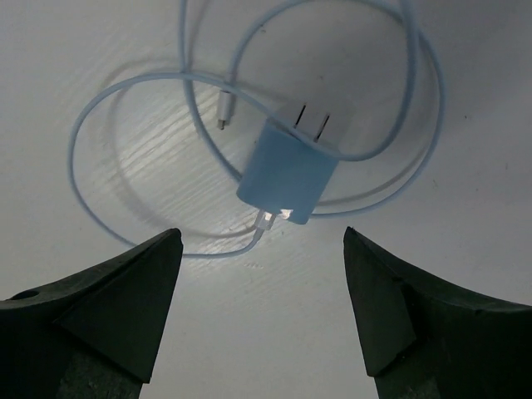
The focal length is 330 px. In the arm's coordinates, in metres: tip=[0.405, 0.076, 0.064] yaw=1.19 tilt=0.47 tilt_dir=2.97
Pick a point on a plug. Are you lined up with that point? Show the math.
Plug: at (287, 174)
Where the gripper would land: (268, 213)
Offset right in the picture ≈ 0.010 m
Offset up in the picture ≈ 0.022 m
Picture right, in the arm's axes = (cos(yaw), sin(yaw)) = (cos(1.19), sin(1.19)) = (0.372, 0.928)
Picture up, in the arm's axes = (-sin(yaw), cos(yaw)) = (-0.928, 0.372)
Move = offset right · picture right + offset up · picture up = 0.010 · (0.372, 0.928) + 0.022 · (-0.928, 0.372) = (-0.017, 0.017) m
New position = tip + move = (0.405, 0.076) + (-0.017, 0.017) = (0.388, 0.093) m
Length of the move = √((-0.017)² + 0.017²) = 0.024 m
Lined up (within 0.02 m)? 0.024 ≥ 0.02, so no
